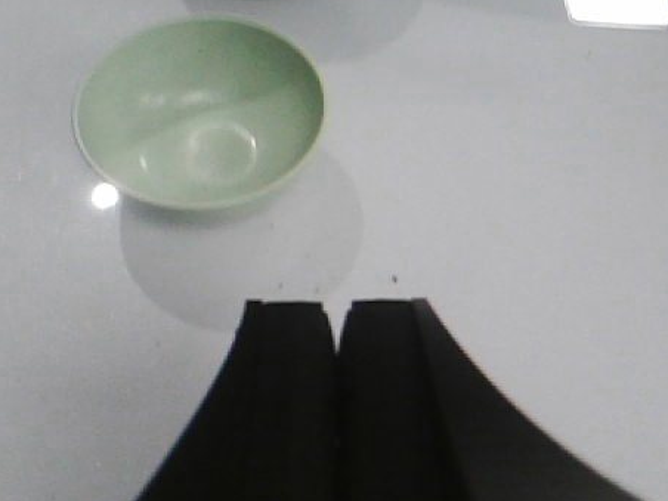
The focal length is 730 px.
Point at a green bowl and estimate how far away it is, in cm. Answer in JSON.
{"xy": [201, 116], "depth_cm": 46.7}
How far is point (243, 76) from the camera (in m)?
0.454
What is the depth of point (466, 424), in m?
0.086
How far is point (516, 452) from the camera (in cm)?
8.2
